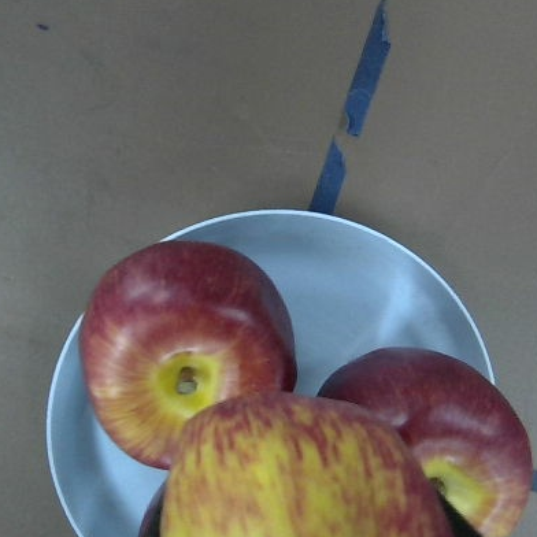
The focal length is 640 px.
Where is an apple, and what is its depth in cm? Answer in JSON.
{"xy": [185, 325], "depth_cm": 19.9}
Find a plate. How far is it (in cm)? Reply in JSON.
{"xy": [359, 293], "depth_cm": 26.6}
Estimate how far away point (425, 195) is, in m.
0.265
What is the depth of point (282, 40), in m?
0.251
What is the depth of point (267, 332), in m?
0.204
